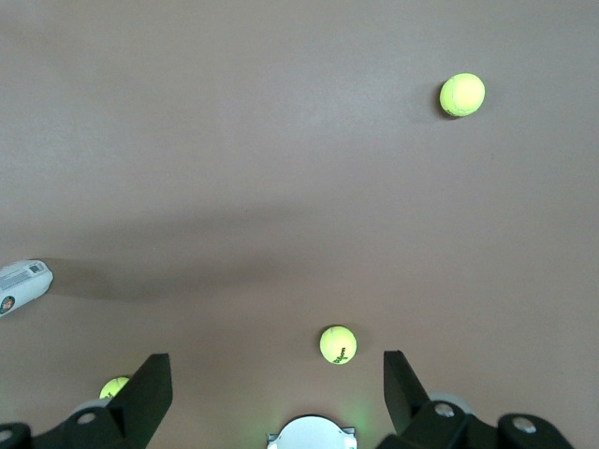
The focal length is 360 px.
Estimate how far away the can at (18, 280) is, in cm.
65.9
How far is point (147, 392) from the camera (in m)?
0.127
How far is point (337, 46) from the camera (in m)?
0.599
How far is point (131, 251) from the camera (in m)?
0.682
